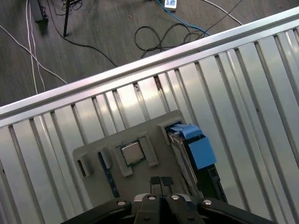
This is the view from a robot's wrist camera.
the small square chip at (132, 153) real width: 3 centimetres
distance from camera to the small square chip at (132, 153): 32 centimetres
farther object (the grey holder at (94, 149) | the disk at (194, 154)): the grey holder
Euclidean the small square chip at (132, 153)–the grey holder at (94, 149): 7 centimetres
